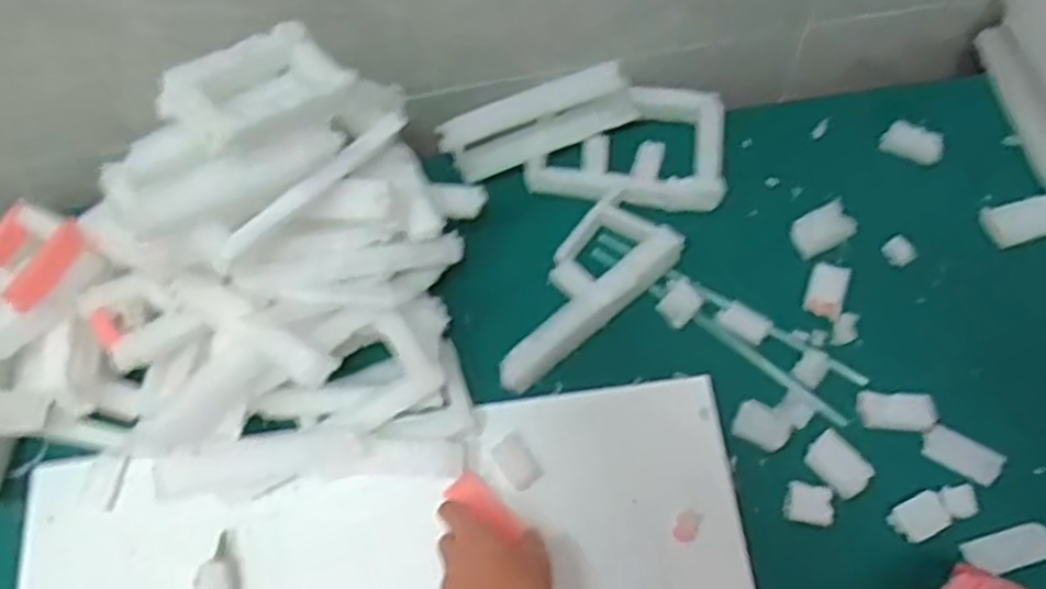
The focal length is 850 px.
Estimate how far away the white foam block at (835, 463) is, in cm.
69.9
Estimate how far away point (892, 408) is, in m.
0.711
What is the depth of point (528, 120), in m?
0.786
